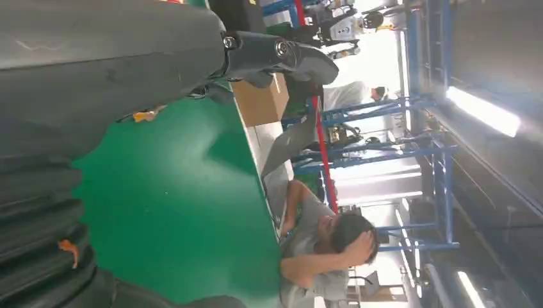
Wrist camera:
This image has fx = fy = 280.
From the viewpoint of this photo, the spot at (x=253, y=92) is 83 cm away.
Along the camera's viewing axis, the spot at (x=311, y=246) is 100 cm out.
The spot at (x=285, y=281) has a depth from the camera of 94 cm.
